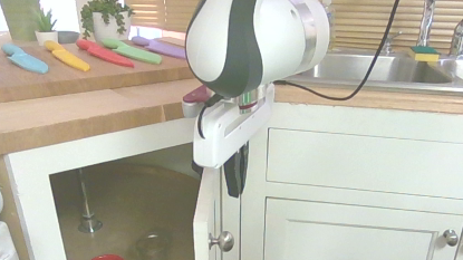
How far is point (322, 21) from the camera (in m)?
0.498
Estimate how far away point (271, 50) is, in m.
0.451
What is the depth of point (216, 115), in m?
0.569
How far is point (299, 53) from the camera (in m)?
0.485
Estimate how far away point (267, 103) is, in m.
0.700
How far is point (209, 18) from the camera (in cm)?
43.2
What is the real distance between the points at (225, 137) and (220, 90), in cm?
13.6
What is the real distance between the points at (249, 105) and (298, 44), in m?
0.156
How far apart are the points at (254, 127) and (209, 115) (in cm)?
12.7
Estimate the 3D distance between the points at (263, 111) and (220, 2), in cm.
28.5
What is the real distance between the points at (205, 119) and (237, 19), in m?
0.173
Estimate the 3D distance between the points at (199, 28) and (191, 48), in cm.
2.4
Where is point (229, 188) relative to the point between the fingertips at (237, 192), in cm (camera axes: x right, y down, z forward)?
-1.2, -0.7, -1.3
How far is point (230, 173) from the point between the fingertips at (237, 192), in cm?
4.9
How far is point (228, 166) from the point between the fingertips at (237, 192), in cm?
6.2
